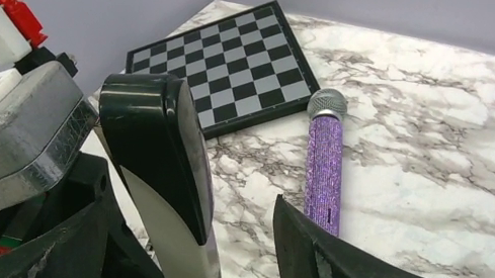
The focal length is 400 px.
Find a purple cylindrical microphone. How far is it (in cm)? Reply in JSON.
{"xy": [328, 104], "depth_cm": 50.1}
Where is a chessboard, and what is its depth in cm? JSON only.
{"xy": [242, 64], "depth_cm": 66.3}
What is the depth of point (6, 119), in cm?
10.0
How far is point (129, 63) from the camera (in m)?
0.788
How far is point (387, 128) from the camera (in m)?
0.504
